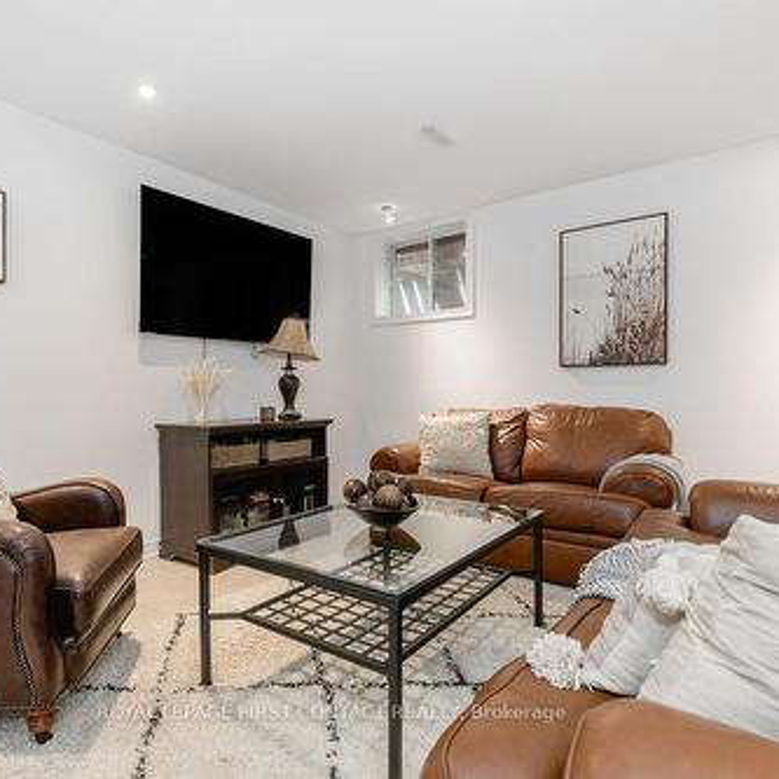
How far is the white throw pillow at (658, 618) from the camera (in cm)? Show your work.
Endpoints: (681, 542), (612, 693)
Real size ≈ 29.1 cm
Size in pixels = √((681 − 612)² + (693 − 542)²) = 166 px
Focal length ≈ 550 px
Distance from the camera = focal length × real size / size in pixels = 550 × 29.1 / 166 = 96.4 cm
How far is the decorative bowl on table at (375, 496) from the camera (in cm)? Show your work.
Endpoints: (344, 499), (418, 499)
Real size ≈ 26.8 cm
Size in pixels = 418 − 344 = 74 px
Distance from the camera = focal length × real size / size in pixels = 550 × 26.8 / 74 = 199.2 cm
